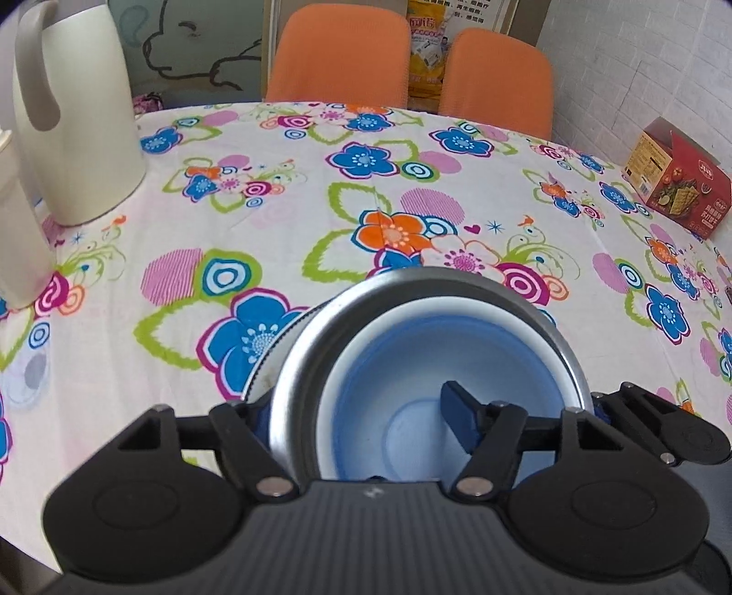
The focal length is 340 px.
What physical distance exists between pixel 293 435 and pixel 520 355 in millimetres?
99

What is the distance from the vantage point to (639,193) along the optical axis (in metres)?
0.47

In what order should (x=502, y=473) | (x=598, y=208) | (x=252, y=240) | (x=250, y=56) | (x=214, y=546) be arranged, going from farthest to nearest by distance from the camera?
(x=250, y=56), (x=598, y=208), (x=252, y=240), (x=502, y=473), (x=214, y=546)

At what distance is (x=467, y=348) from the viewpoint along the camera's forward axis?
0.14m

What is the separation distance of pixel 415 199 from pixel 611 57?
3.265 ft

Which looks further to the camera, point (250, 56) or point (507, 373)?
point (250, 56)

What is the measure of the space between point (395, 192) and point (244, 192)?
14.4 centimetres

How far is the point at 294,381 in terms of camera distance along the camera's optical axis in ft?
0.36

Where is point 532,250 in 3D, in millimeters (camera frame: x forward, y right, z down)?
(301, 148, -52)

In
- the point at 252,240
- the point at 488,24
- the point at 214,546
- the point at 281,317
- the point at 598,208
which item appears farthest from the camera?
the point at 488,24

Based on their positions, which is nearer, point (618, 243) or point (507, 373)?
point (507, 373)

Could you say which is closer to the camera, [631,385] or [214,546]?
[214,546]

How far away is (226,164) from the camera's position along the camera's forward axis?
316 millimetres

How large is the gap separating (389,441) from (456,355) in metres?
0.05

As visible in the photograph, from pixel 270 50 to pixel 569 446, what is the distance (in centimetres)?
141.6

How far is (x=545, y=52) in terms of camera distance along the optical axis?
95.5 centimetres

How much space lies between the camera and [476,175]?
0.37 meters

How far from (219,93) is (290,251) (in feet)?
4.57

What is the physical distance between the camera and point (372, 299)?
0.13 metres

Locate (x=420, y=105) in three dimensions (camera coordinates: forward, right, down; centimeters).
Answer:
(105.6, 15.0, -70.6)

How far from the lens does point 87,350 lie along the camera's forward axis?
0.17 m

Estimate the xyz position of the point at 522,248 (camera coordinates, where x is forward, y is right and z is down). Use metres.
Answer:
(0.300, 0.136, -0.053)

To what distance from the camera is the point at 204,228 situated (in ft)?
0.83
